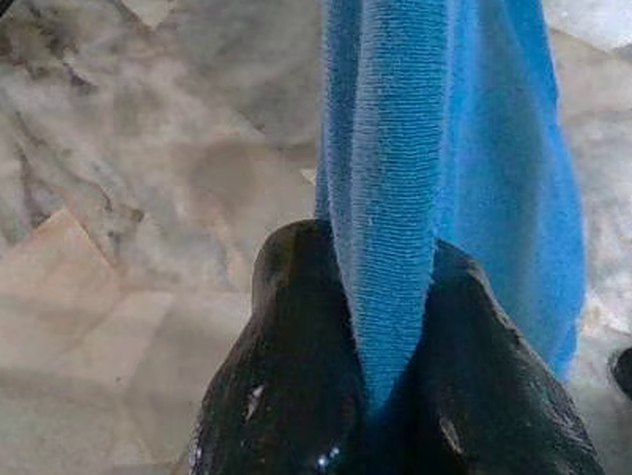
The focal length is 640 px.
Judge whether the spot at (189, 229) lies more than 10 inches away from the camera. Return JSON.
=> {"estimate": true}
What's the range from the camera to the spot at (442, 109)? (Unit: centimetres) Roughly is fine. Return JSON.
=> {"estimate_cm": 6}
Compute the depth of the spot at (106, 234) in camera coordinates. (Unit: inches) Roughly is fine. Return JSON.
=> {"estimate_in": 37}
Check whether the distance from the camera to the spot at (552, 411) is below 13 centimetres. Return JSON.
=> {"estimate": true}
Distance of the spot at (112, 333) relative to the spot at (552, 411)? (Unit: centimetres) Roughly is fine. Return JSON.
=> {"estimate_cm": 88}
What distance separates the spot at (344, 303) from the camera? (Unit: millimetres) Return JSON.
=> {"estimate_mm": 68}
